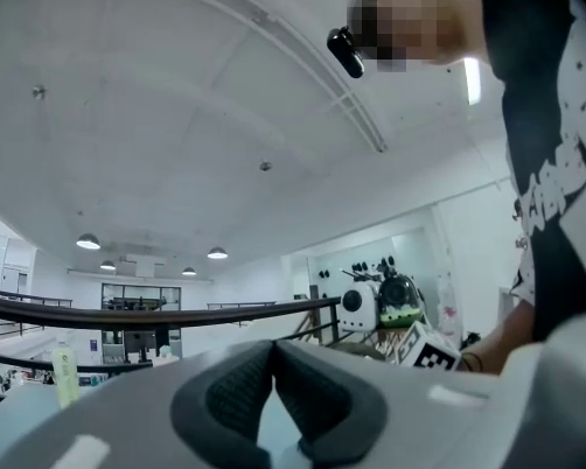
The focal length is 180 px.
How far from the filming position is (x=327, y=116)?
8.538 ft

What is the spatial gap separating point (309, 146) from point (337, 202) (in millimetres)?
1236

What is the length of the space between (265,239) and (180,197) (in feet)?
8.12

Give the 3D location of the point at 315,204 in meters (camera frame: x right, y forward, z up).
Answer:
(0.511, 3.947, 0.667)

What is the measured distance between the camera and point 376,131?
2.67 m

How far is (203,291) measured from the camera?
6.54 m

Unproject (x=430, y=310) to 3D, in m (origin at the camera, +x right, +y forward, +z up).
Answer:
(3.561, 3.717, -1.838)

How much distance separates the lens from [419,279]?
4.08m

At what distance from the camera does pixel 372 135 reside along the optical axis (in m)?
2.80

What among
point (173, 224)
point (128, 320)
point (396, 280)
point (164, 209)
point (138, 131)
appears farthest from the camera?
point (173, 224)

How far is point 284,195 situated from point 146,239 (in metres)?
5.05

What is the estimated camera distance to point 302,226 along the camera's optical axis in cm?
409.8

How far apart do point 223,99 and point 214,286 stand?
6426mm

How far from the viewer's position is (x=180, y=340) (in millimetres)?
6475

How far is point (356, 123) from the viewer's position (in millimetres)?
2492

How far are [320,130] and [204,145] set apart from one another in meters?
2.01

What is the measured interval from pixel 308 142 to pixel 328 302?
283.0 centimetres

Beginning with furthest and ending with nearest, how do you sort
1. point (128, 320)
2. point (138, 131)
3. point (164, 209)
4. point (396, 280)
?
point (164, 209) > point (138, 131) > point (396, 280) > point (128, 320)

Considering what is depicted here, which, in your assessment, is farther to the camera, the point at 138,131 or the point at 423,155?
the point at 423,155

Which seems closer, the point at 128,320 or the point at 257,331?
the point at 128,320

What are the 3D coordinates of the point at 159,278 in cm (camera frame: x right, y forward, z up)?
(-515.6, 553.0, -162.0)

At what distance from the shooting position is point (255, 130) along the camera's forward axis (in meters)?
2.56

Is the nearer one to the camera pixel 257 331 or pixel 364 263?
pixel 257 331
